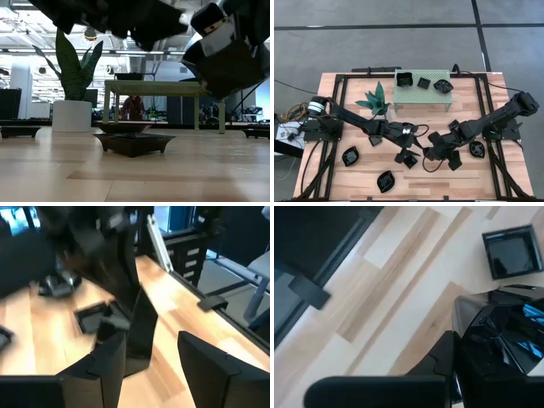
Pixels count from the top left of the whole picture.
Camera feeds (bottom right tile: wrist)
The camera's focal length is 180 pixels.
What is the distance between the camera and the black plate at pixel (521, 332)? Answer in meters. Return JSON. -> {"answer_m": 0.108}
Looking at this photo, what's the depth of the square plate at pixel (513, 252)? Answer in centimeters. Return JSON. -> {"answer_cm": 22.6}
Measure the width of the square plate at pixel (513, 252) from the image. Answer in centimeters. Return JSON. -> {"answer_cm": 6.2}
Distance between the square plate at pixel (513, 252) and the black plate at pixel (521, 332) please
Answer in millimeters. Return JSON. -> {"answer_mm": 151}
